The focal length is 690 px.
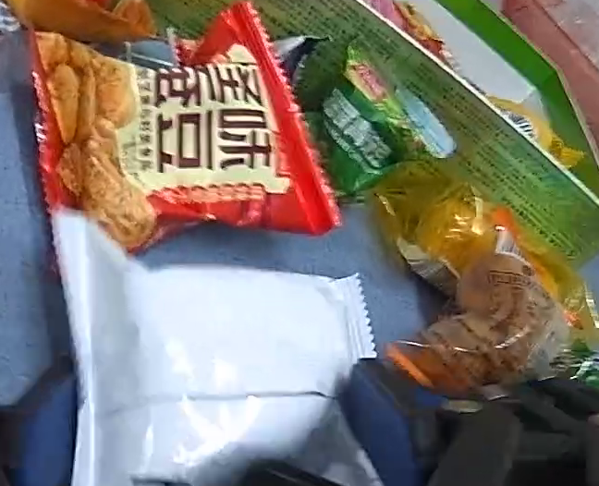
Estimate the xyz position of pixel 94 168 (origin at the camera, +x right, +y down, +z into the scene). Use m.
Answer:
(-0.056, -0.020, 0.182)

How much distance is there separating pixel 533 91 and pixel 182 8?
298 mm

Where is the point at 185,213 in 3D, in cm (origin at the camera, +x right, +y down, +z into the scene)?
(-3.3, -0.8, 19.9)

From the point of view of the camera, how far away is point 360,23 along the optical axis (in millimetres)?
268

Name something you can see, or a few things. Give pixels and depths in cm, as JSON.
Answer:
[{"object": "open green cardboard box", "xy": [348, 16], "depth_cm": 26.7}, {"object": "glossy white sealed packet", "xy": [202, 367], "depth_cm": 14.3}]

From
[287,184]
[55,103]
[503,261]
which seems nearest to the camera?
[55,103]

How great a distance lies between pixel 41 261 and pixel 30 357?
0.101 ft

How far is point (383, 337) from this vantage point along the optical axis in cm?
25.3

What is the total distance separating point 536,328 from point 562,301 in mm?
56

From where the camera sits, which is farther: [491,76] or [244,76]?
[491,76]

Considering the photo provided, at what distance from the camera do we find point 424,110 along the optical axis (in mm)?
265

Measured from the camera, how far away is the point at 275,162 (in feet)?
0.699

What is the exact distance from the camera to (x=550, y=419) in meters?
0.183

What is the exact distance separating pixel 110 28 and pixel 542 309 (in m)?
0.186

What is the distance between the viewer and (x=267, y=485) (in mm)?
136

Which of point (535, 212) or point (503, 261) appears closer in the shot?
point (503, 261)

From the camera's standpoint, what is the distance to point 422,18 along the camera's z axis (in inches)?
16.99

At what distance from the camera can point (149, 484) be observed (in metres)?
0.132
